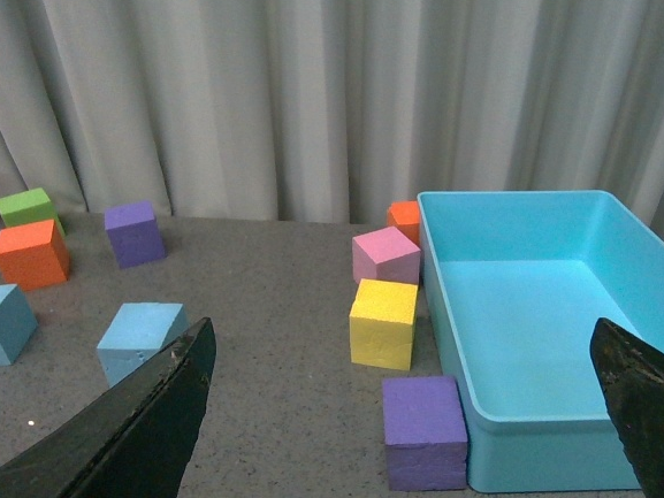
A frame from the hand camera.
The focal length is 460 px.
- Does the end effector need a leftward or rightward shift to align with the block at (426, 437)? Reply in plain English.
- Right, I think.
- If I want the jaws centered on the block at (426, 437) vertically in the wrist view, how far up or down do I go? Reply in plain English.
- Target offset 222 mm down.
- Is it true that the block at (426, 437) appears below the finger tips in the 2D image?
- Yes.
